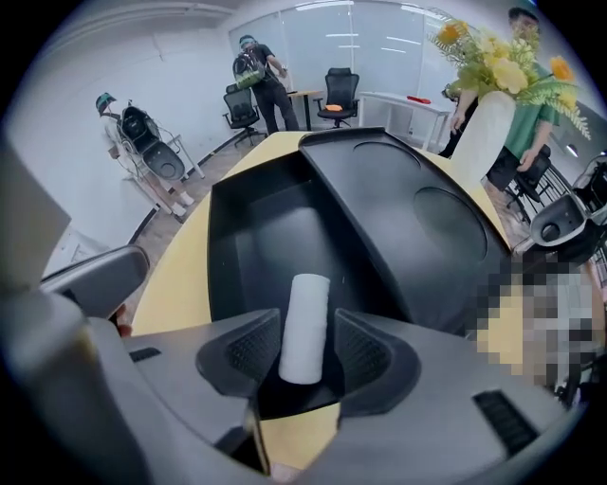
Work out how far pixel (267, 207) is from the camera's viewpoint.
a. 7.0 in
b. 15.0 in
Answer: a
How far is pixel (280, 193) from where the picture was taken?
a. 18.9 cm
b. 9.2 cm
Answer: a
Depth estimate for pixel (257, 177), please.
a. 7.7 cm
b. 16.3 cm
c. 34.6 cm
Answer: b
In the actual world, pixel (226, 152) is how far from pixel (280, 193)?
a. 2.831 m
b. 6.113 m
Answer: a
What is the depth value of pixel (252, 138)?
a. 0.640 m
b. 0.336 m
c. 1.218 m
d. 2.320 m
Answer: d
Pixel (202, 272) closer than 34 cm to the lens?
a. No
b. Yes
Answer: b
